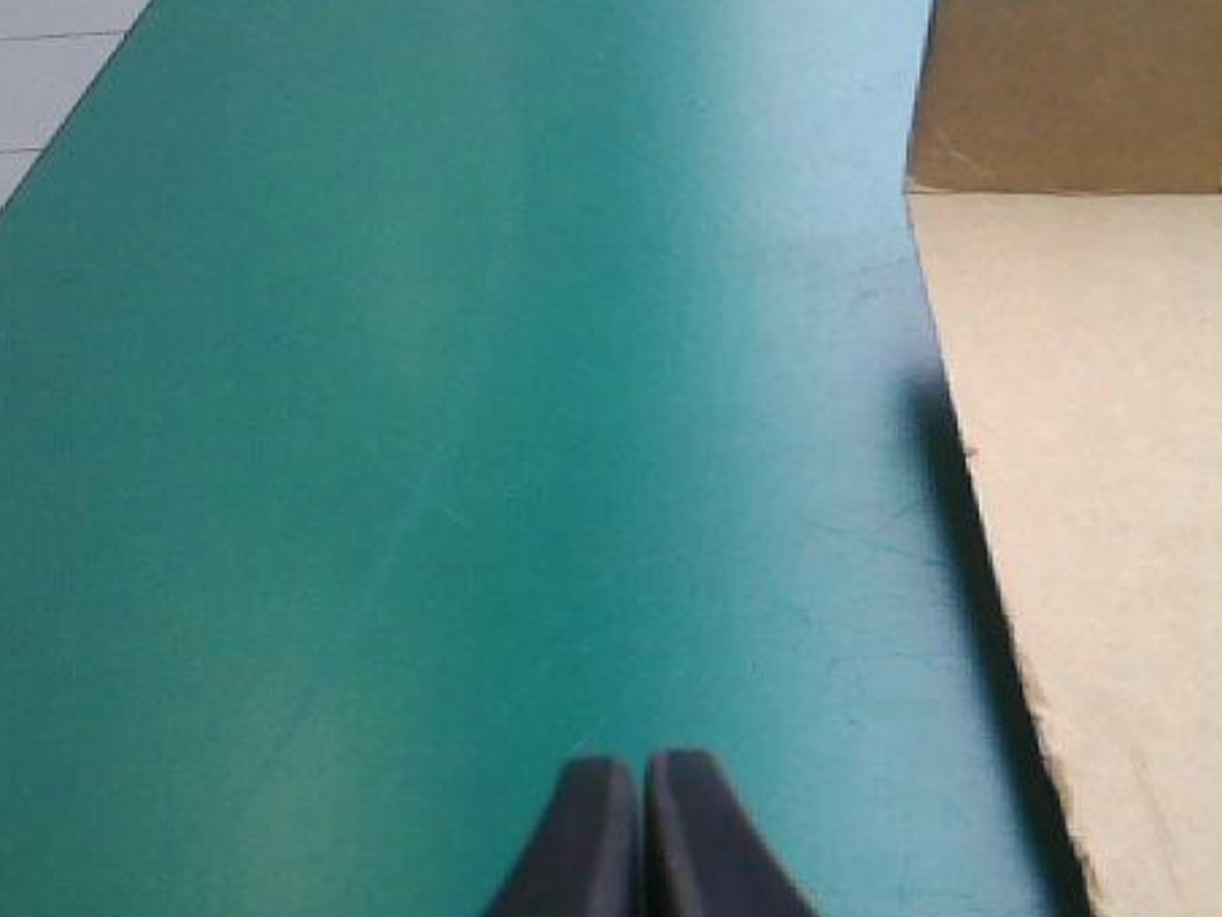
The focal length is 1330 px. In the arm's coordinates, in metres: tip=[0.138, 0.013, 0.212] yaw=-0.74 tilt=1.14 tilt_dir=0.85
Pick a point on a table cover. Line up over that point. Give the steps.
Table cover: at (311, 459)
Where the gripper would land: below the image
Offset right in the image ≈ -0.102 m
Offset up in the image ≈ 0.227 m
Image right, in the arm's axes = (cos(yaw), sin(yaw)) = (cos(-0.74), sin(-0.74)) = (0.738, -0.674)
Image up, in the arm's axes = (-sin(yaw), cos(yaw)) = (0.674, 0.738)
Move = offset right · image right + offset up · image up = -0.102 · (0.738, -0.674) + 0.227 · (0.674, 0.738) = (0.078, 0.236) m
Target = tip + move = (0.138, 0.013) + (0.078, 0.236) = (0.216, 0.249) m
Distance to move = √(0.078² + 0.236²) = 0.249 m
Lined up before moving (within 0.02 m)? 0.249 ≥ 0.02, so no
